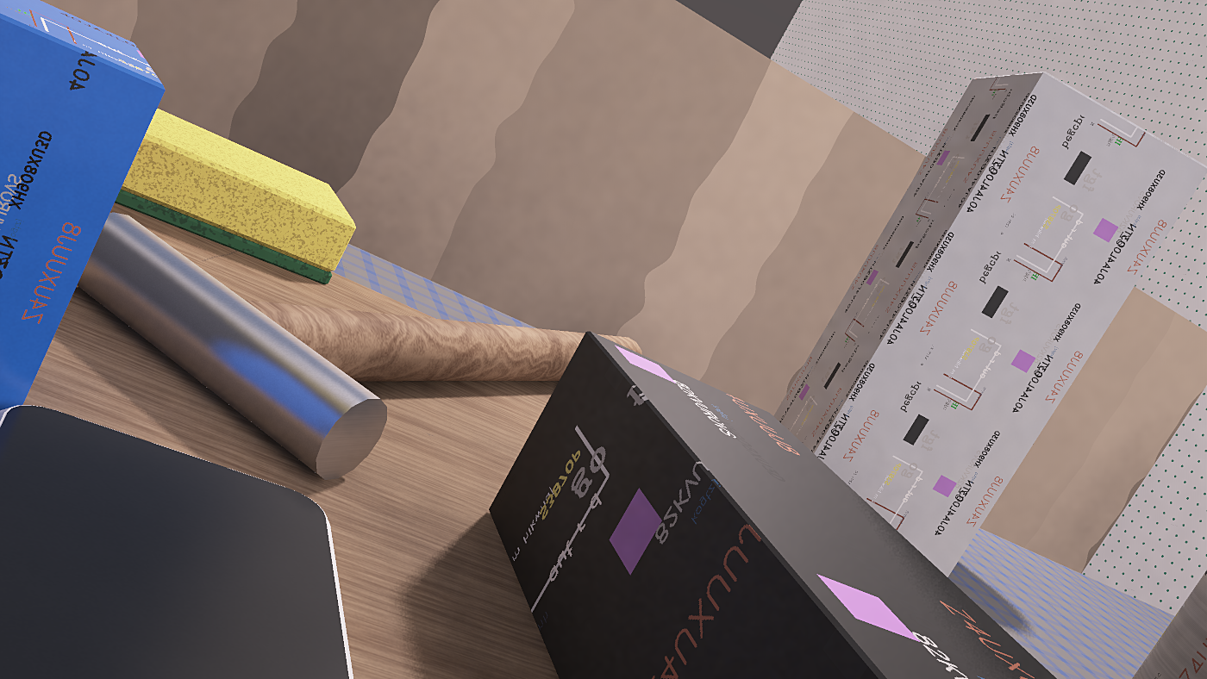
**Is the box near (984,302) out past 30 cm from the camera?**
yep

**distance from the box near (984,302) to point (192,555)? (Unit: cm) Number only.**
29.2

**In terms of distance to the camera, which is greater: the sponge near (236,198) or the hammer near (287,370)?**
sponge

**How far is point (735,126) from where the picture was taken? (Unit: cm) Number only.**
88.8

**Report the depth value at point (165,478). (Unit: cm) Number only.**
24.2

